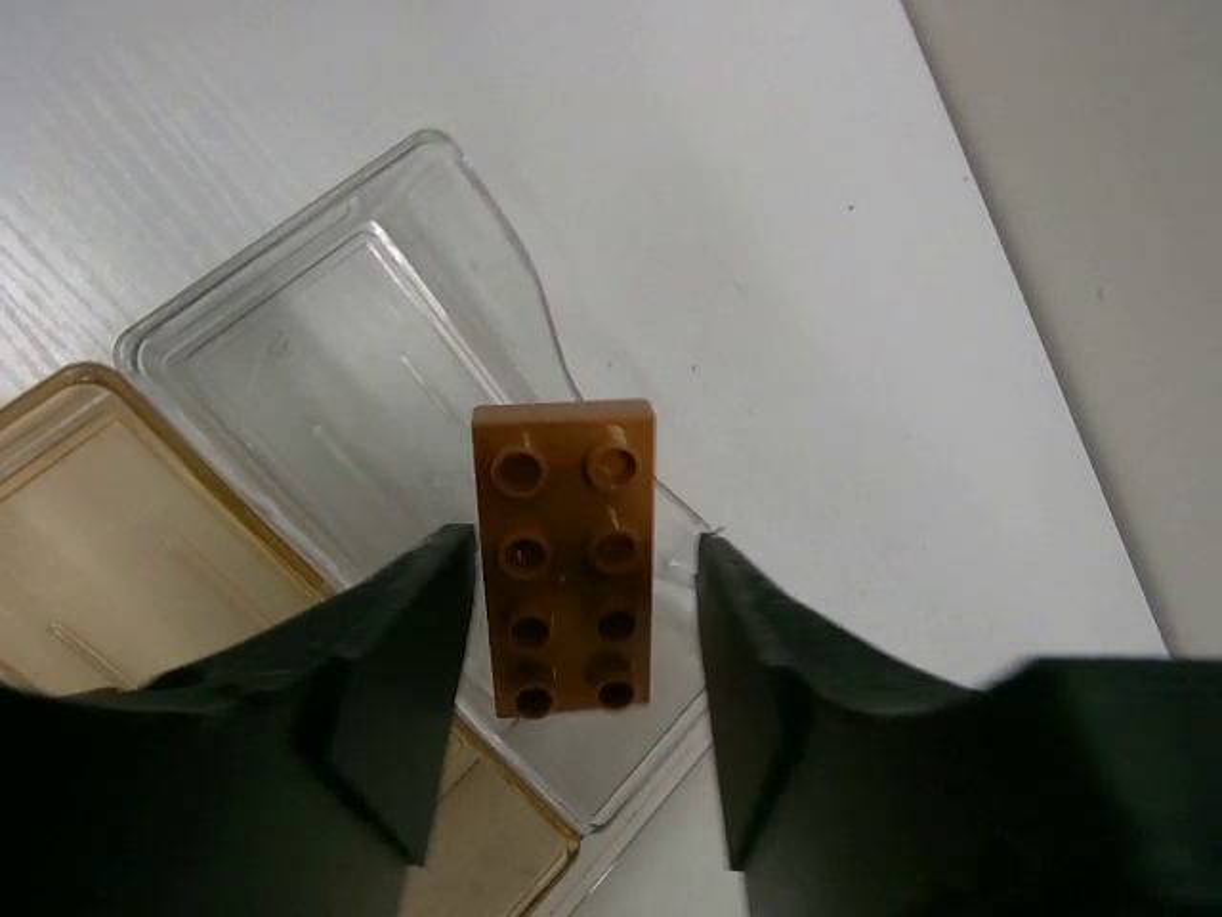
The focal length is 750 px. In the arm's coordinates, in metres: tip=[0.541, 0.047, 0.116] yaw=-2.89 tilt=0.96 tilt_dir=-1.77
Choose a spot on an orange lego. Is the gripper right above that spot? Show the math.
Orange lego: at (562, 469)
Where the gripper would land: (580, 549)
Offset right in the picture: about -0.011 m
Offset up in the picture: about 0.016 m
Picture right, in the arm's axes = (cos(yaw), sin(yaw)) = (cos(-2.89), sin(-2.89)) = (-0.969, -0.249)
Picture up, in the arm's axes = (-sin(yaw), cos(yaw)) = (0.249, -0.969)
Move = offset right * picture right + offset up * picture up = -0.011 * (-0.969, -0.249) + 0.016 * (0.249, -0.969) = (0.015, -0.013) m
Target = tip + move = (0.541, 0.047) + (0.015, -0.013) = (0.556, 0.034) m
Distance to move = sqrt(0.015^2 + (-0.013)^2) = 0.01985 m
Lined up (within 0.02 m)? 0.01985 < 0.02, so yes
